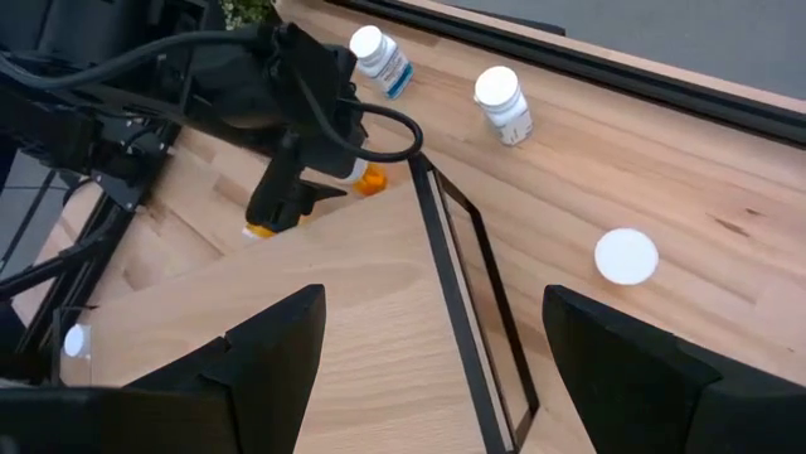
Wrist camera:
(1) What gripper opening do I need for the white bottle at x=499, y=98? [cm]
Solution: 3.6
(2) Who's closer to the camera, the white cap at x=627, y=259 or the white bottle at x=499, y=98?
Solution: white cap
(3) Can you measure the white bottle at x=499, y=98 to the white cap at x=627, y=259? [cm]
Solution: 17.6
